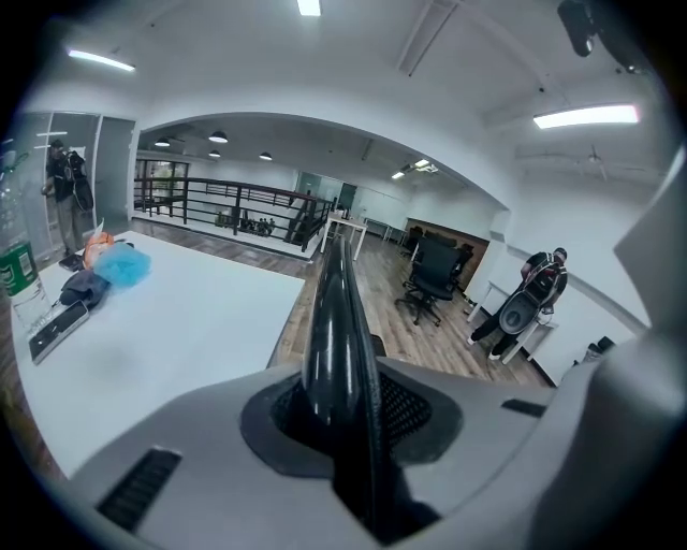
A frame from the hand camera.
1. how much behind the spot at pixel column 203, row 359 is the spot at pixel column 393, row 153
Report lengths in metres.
4.32 m.
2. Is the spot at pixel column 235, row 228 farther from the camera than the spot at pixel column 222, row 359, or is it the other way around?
The spot at pixel column 235, row 228.
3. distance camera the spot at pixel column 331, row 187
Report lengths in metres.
5.10 m.
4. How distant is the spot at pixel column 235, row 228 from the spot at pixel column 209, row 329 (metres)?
3.16 m.
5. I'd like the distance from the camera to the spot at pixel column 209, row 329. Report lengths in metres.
0.25 m.
